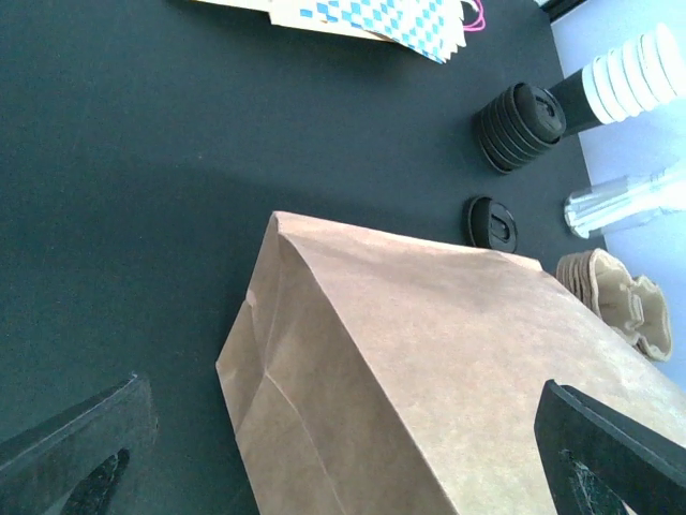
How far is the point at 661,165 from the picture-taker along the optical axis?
68.0cm

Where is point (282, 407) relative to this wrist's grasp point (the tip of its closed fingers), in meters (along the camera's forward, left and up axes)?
(0.107, 0.030, -0.038)

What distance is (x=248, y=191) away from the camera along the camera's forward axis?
0.312 m

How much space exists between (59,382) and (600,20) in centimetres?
94.3

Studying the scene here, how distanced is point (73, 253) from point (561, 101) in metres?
0.581

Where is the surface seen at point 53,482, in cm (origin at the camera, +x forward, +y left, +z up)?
(6.4, 4.5, -3.4)

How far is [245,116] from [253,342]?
0.601ft

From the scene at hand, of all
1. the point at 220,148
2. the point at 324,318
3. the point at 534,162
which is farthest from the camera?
the point at 534,162

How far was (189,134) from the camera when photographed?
0.963 feet

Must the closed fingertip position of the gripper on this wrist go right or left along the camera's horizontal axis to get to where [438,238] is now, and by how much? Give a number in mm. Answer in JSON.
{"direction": "right", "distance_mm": 98}

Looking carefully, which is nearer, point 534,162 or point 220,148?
point 220,148

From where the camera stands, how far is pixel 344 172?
0.375 meters

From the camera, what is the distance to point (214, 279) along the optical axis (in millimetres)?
283

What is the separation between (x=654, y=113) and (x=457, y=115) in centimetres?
42.3

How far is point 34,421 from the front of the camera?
21.1 cm

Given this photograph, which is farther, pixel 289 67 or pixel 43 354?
pixel 289 67

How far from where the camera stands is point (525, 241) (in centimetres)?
54.0

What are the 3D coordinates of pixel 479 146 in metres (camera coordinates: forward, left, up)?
(0.519, -0.168, 0.142)

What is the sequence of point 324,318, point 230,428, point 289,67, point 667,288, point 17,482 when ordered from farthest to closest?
point 667,288 → point 289,67 → point 230,428 → point 324,318 → point 17,482

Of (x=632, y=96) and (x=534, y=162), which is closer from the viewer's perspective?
(x=632, y=96)

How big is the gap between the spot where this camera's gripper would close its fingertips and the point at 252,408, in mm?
148

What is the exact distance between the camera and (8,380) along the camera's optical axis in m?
0.208

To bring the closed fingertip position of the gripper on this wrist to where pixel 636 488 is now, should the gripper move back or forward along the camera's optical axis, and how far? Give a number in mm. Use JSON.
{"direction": "back", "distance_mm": 32}

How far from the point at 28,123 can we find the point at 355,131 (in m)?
0.251

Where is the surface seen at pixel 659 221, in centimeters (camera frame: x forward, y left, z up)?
(68.7, -52.2, 6.5)

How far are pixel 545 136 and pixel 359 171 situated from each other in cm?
24.0

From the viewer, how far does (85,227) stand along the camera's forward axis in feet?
0.796
